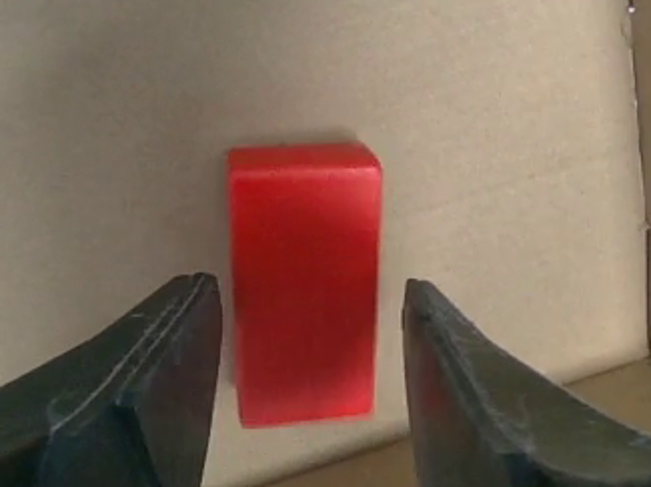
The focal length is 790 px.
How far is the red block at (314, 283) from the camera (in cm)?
15.7
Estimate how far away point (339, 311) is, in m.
0.158
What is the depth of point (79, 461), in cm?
7.3
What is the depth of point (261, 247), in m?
0.150
